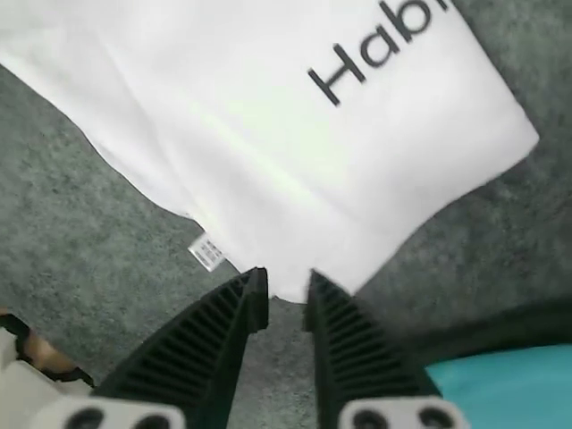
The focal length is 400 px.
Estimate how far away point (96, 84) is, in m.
0.177
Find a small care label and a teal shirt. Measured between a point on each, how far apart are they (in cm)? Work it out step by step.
Small care label: pixel (207, 253), depth: about 21.4 cm
Teal shirt: pixel (509, 385), depth: about 20.2 cm
Offset across the image: about 16.7 cm
Depth offset = 21.4 - 20.2 = 1.2 cm
Straight-line distance = sqrt(offset across the image^2 + depth offset^2) = sqrt(16.7^2 + 1.2^2) = 16.7 cm
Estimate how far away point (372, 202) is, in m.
0.196
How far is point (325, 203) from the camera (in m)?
0.196
